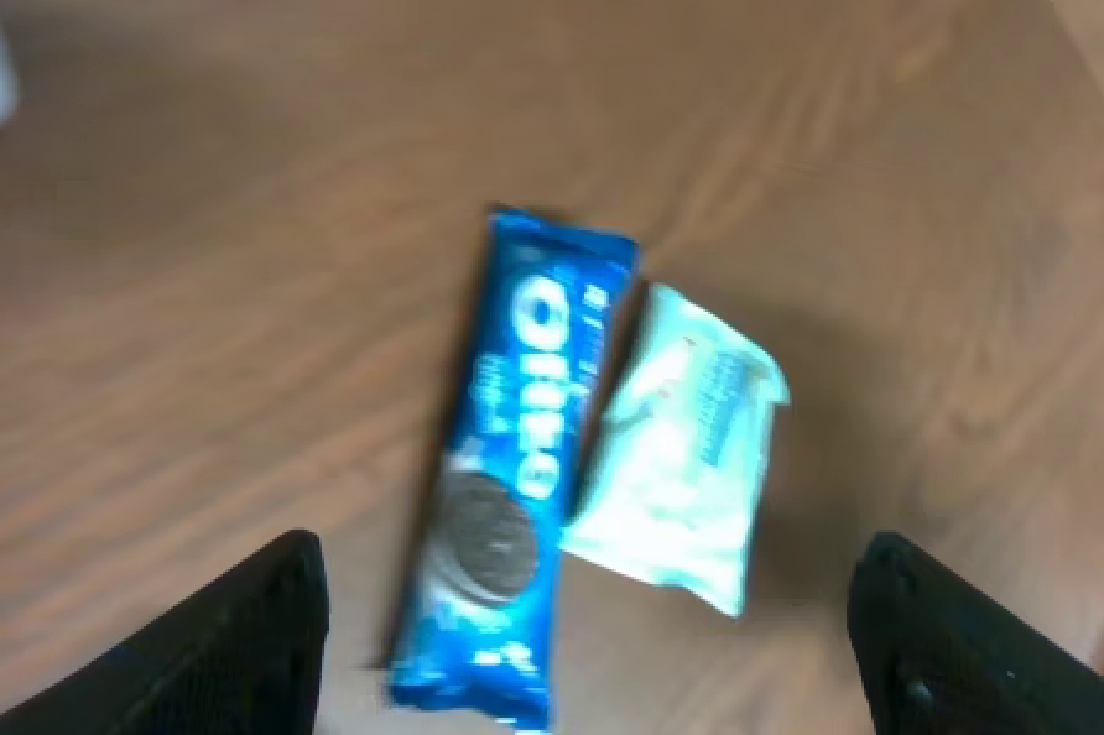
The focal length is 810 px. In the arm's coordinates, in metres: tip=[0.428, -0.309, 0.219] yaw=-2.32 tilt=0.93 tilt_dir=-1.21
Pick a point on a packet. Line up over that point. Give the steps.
Packet: pixel (664, 520)
Going straight down, the gripper lands at: (249, 570)
Gap right in the picture: about 0.155 m
Gap up in the picture: about 0.021 m
Picture right, in the arm's axes = (cos(yaw), sin(yaw)) = (cos(-2.32), sin(-2.32)) = (-0.681, -0.732)
Picture up, in the arm's axes = (-sin(yaw), cos(yaw)) = (0.732, -0.681)
Move = gap right * picture right + gap up * picture up = 0.155 * (-0.681, -0.732) + 0.021 * (0.732, -0.681) = (-0.090, -0.128) m
New position = tip + move = (0.428, -0.309) + (-0.090, -0.128) = (0.338, -0.437) m
Distance to move = sqrt((-0.090)^2 + (-0.128)^2) = 0.156 m
Already lined up (within 0.02 m)? 0.156 >= 0.02, so no
